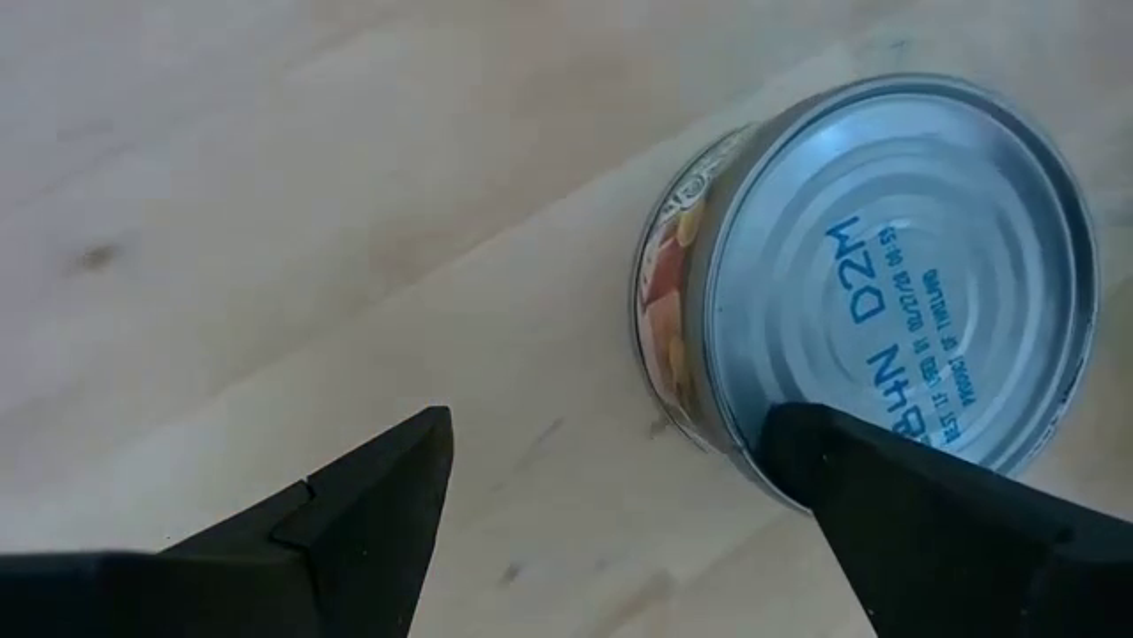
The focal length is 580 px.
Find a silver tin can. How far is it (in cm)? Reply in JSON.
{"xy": [886, 266], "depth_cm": 11.2}
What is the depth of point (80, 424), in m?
0.100
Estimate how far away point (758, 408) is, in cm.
10.8
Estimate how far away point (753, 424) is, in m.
0.106
